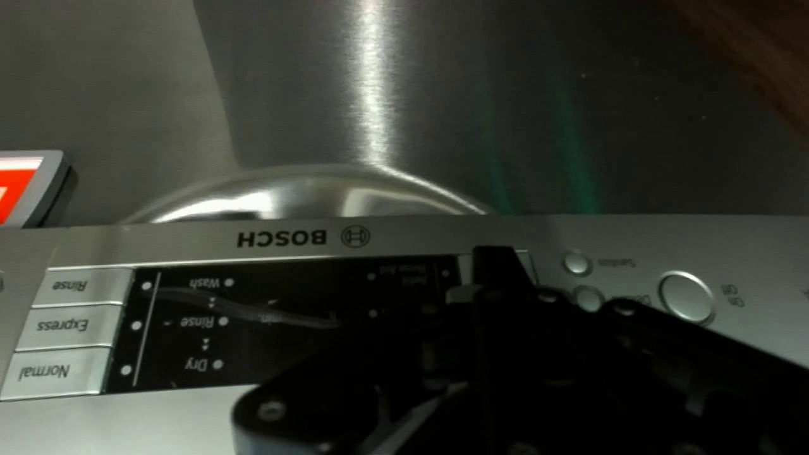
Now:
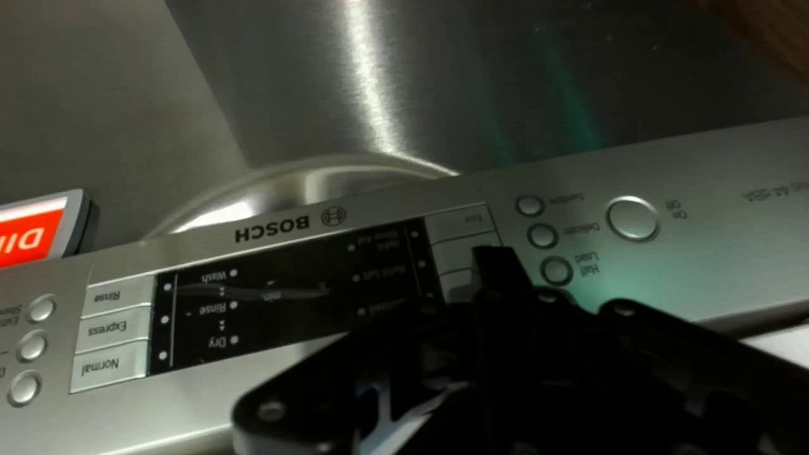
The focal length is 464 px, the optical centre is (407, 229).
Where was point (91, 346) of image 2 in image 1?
[37, 344]
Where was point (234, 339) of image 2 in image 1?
[217, 363]
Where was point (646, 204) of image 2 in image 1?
[701, 284]
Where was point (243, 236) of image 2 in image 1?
[246, 241]
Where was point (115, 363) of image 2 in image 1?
[64, 370]
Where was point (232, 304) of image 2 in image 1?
[222, 321]
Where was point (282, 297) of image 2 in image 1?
[283, 321]
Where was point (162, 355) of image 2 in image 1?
[125, 370]
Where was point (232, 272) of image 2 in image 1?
[228, 281]
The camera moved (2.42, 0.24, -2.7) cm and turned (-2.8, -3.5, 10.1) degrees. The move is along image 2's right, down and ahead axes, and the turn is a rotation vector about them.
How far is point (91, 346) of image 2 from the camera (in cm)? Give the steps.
In image 1: (37, 344)
Lens distortion: small
With the camera's turn undone = (37, 344) rotated by (2.8, 3.5, -10.1) degrees = (108, 373)
Parallax in y = 373 - 346 = 27 px
Pixels from centre = 373 - 229 = 144 px
Depth = (focal length * move down - pixels from centre * move ahead) / parallax = (464 * 0.24 - 144 * (-2.7)) / 27 = (111.36 - (-388.8)) / 27 = 500.16 / 27 = 18.5 cm
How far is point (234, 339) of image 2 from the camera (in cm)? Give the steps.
In image 1: (217, 363)
Lens distortion: small
With the camera's turn undone = (217, 363) rotated by (2.8, 3.5, -10.1) degrees = (275, 364)
Parallax in x = 275 - 234 = 41 px
Pixels from centre = 275 - 407 = -132 px
Depth = (focal length * move right - pixels from centre * move ahead) / parallax = (464 * 2.42 - (-132) * (-2.7)) / 41 = (1122.88 - 356.4) / 41 = 766.48 / 41 = 18.7 cm
